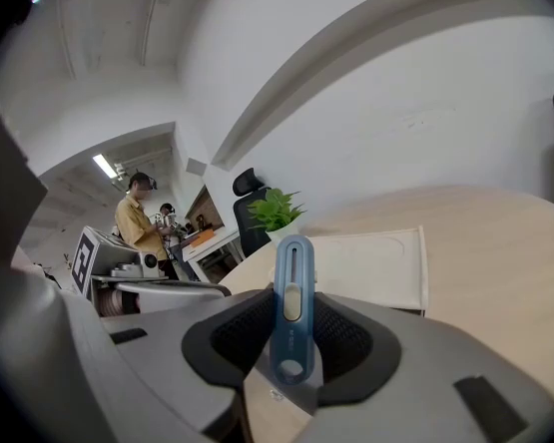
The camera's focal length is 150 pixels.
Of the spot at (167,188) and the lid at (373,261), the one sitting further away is the spot at (167,188).
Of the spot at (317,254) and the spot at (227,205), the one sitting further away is the spot at (227,205).
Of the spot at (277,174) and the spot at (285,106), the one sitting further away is the spot at (277,174).
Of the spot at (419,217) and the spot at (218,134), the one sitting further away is the spot at (218,134).
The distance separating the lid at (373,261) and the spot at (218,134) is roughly 54.5 inches.
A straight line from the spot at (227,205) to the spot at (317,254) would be 59.1 inches long.
